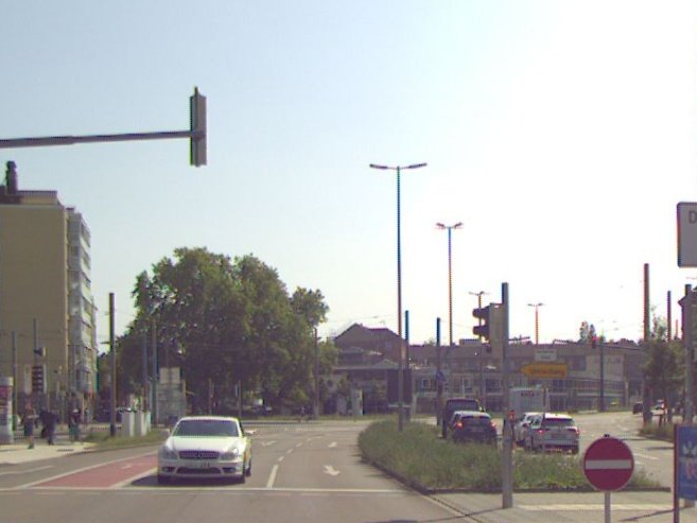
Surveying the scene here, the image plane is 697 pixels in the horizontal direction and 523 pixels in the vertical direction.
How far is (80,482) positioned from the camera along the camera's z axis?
19.5 m

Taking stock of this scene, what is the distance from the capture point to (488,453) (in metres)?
19.9

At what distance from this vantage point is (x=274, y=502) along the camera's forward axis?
15653 millimetres

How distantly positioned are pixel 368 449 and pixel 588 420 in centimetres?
1861

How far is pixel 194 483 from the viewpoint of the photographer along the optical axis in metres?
19.4

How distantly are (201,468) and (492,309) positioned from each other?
7654mm

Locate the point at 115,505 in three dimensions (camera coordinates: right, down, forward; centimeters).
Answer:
(-343, 345, 1508)

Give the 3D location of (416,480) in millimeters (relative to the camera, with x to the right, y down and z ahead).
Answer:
(1335, 4151, 20252)

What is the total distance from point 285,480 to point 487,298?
621cm

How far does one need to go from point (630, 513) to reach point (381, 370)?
3668 centimetres

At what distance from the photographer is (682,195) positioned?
12.7 m

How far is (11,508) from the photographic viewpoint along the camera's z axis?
14.5 metres

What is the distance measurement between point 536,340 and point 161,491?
11.2 m

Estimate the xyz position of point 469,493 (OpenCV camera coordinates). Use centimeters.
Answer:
(205, 378, 1735)

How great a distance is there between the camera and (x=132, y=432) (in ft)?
148

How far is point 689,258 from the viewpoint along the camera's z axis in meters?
12.6

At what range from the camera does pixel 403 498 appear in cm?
1692
